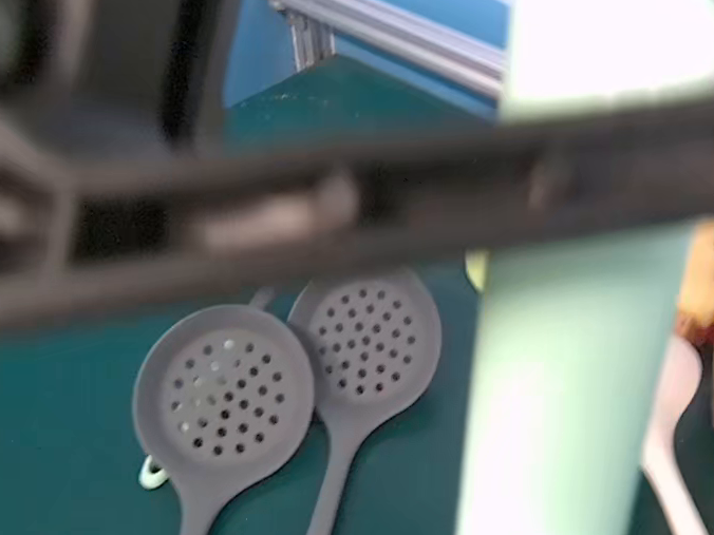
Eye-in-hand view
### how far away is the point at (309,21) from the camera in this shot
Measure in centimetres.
Approximately 79.0 cm

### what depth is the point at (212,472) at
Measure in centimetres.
Approximately 44.0 cm

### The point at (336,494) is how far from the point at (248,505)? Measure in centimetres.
Approximately 5.4 cm

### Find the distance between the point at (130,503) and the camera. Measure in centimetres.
Approximately 44.7 cm

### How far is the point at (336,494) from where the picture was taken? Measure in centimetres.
Approximately 42.3 cm

